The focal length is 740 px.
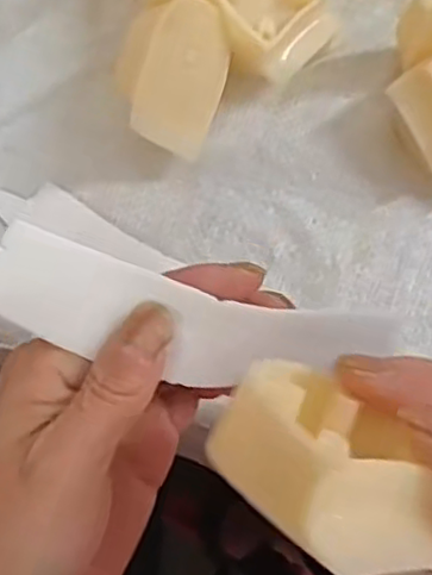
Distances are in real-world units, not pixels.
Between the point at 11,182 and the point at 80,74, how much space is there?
6.2 centimetres

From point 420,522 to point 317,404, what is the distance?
0.039 metres

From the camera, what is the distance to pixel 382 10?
369 mm

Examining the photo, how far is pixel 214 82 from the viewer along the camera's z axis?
32.3 centimetres

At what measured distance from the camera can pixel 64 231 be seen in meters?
0.335

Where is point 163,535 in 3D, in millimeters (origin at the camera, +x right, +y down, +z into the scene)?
(-36, 162, 504)

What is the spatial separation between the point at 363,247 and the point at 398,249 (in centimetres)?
1.6

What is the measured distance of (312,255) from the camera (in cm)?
34.6

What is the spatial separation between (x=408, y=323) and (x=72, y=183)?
0.166m

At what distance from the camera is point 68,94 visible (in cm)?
34.1

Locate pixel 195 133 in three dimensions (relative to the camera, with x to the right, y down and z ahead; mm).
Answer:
(-9, -68, 324)

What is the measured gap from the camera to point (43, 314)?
21.9cm

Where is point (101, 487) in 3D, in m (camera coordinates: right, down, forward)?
(-0.033, 0.056, 0.214)

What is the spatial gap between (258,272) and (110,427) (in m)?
0.062

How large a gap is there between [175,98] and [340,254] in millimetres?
105

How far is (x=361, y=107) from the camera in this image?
1.171 feet

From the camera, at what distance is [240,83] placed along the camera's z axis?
0.338 metres

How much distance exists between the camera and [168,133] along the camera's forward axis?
313mm
